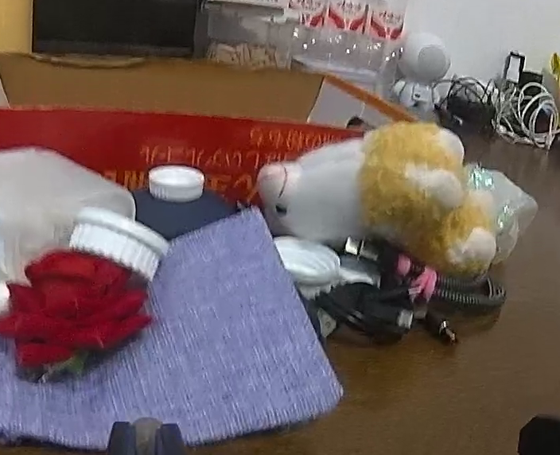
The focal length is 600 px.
In this image, the depth of the purple cloth located at [191, 317] is roughly twenty-two centimetres.
From where the picture was taken, the point at [484, 453] is about twenty-two centimetres away.
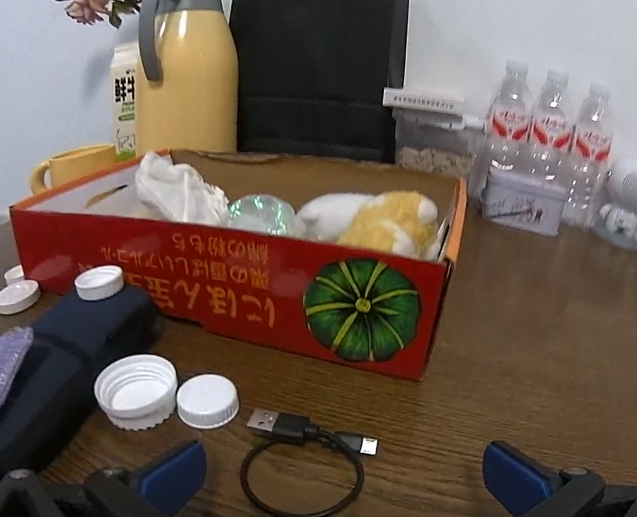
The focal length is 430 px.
In this image, the depth of the point at [342, 494] is roughly fifteen centimetres.
From where the picture was taken, the point at [47, 164] is about fifty centimetres away.
